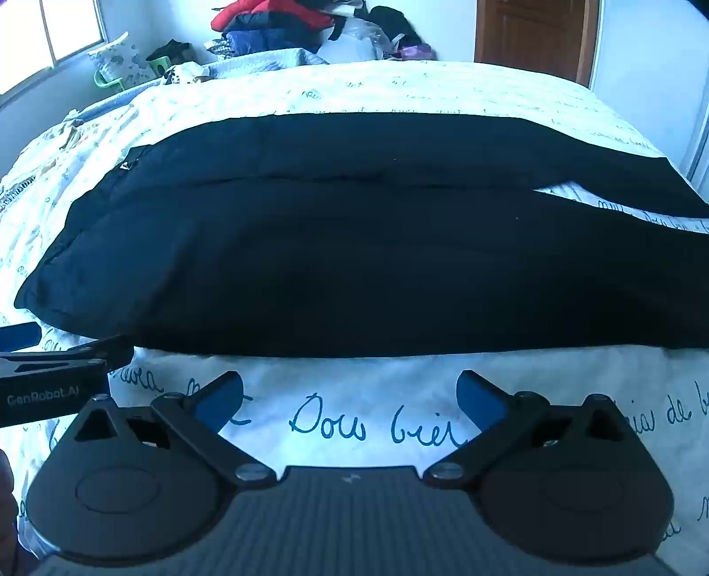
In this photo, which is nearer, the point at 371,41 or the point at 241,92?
the point at 241,92

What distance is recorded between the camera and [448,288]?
0.181m

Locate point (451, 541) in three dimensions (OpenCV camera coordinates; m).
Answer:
(0.014, 0.036, 0.038)

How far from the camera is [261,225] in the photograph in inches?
8.96

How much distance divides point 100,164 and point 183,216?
0.351 meters

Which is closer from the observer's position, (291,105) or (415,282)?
(415,282)

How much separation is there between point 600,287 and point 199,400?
0.729 feet

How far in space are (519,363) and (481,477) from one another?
118 mm

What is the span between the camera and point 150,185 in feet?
0.995

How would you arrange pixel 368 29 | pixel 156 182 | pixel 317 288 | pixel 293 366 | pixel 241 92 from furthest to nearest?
1. pixel 368 29
2. pixel 241 92
3. pixel 156 182
4. pixel 317 288
5. pixel 293 366

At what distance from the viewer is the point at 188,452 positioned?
0.201 feet

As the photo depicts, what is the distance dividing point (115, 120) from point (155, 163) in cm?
50.7

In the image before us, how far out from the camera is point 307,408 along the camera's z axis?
0.146 m

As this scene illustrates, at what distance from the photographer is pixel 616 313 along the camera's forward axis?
0.524 feet

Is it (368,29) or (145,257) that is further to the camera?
(368,29)

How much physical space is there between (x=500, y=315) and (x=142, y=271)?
24.4 cm

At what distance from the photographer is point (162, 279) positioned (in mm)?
203

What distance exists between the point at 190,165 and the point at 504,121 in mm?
369

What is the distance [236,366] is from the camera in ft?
0.534

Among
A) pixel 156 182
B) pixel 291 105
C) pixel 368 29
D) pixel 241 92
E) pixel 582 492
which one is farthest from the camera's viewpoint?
pixel 368 29

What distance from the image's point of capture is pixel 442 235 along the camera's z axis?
20.8 centimetres

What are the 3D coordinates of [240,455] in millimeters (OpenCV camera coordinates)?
(-24, 33, 61)

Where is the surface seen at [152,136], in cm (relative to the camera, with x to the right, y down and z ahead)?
(-33.6, -26.8, 43.0)
